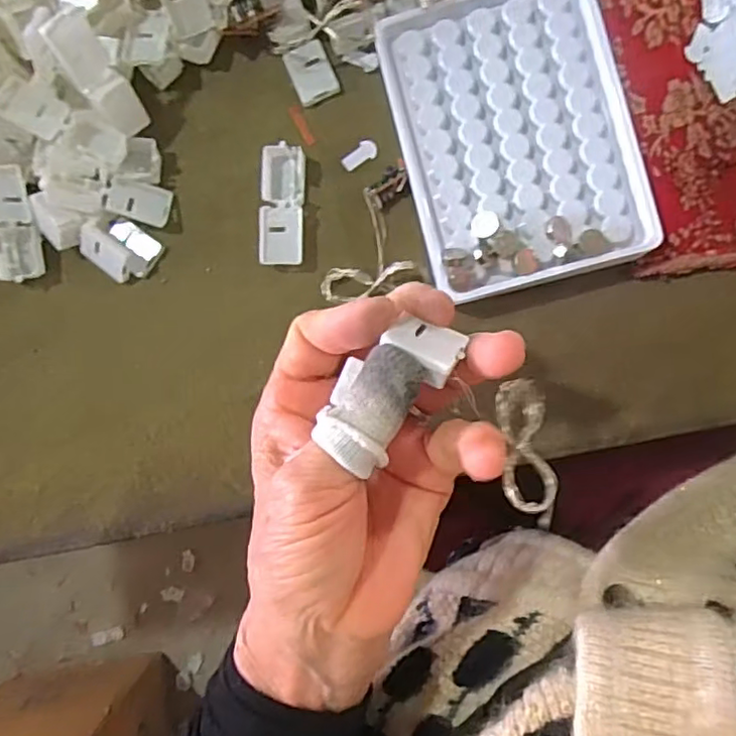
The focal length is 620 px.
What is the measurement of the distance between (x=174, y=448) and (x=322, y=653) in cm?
12.8

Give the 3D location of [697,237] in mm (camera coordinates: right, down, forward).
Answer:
(146, -58, 274)

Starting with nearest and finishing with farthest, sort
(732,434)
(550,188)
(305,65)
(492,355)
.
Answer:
(492,355) → (550,188) → (305,65) → (732,434)

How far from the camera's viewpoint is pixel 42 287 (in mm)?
314

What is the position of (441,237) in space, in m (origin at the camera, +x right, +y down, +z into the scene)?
(0.033, -0.058, 0.276)

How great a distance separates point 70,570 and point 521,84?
1.053m

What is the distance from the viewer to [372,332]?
21.5 cm

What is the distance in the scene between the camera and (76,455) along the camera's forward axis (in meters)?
0.305

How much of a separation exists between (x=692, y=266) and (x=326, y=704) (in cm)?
23.9

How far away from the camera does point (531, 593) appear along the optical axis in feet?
0.981

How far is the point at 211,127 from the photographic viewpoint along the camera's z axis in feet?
1.005

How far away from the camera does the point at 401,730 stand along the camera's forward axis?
299 mm

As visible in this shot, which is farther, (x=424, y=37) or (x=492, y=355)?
(x=424, y=37)

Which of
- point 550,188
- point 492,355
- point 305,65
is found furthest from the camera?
point 305,65

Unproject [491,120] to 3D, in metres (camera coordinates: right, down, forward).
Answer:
(0.054, -0.109, 0.272)

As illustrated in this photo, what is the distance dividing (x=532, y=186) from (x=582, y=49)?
62mm

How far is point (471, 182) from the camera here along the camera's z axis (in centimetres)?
27.3

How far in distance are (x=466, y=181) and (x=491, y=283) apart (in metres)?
0.046

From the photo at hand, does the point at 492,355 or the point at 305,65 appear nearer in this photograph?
the point at 492,355

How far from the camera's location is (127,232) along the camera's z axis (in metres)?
0.304

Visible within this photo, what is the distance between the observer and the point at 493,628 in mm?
295

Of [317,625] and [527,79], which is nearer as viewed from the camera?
[317,625]

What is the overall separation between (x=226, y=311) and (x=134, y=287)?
0.049 metres
